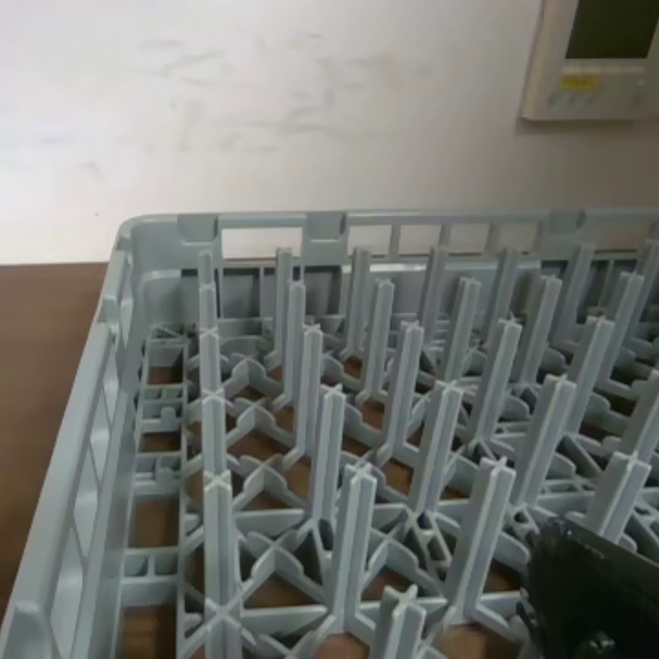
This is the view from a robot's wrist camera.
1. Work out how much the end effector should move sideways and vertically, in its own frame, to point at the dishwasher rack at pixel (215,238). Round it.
Left by 0.03 m; down by 0.05 m.
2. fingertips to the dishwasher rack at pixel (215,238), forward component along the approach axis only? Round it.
~0.35 m.
